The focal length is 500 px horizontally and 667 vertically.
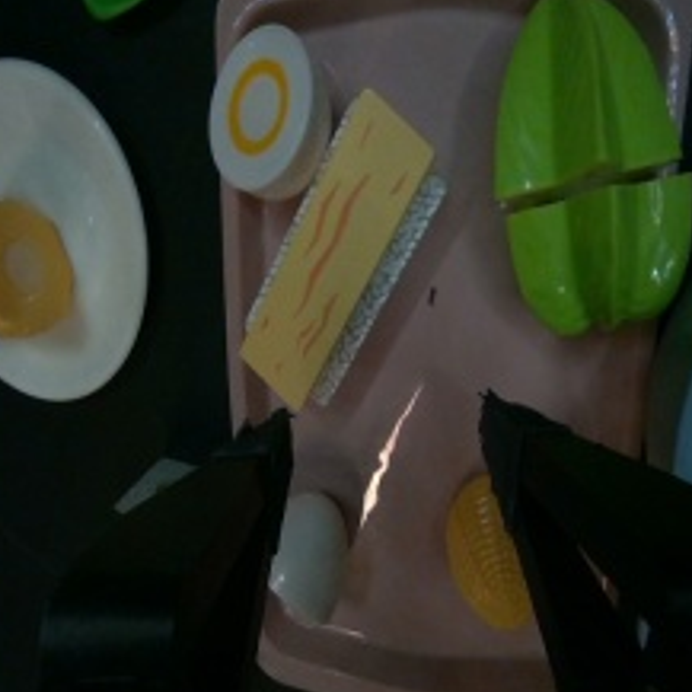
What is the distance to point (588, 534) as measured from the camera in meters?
0.088

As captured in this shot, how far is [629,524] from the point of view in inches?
3.07

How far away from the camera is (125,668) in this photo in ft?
0.229

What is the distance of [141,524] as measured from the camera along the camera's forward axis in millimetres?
87

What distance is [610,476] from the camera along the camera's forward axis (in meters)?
0.092

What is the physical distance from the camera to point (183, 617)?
72 millimetres

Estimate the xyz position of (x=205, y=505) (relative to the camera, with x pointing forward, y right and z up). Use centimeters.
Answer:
(9.3, -2.6, -2.2)

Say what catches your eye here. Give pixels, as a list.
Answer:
- white plate (81,154)

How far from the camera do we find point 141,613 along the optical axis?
0.231ft

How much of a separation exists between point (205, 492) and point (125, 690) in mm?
32

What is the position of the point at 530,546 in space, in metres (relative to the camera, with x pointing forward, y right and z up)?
(0.115, 0.043, -0.035)

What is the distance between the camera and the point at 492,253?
0.192m
